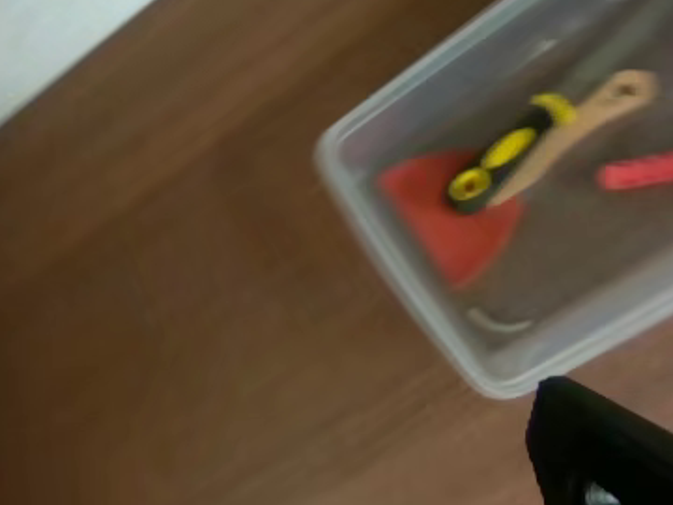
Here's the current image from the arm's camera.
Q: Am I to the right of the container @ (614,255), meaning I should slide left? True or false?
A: False.
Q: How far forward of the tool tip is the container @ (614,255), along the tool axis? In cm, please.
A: About 27.4 cm along the axis.
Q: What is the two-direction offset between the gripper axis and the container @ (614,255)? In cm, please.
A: Move the gripper 24.3 cm right and 13.9 cm down.
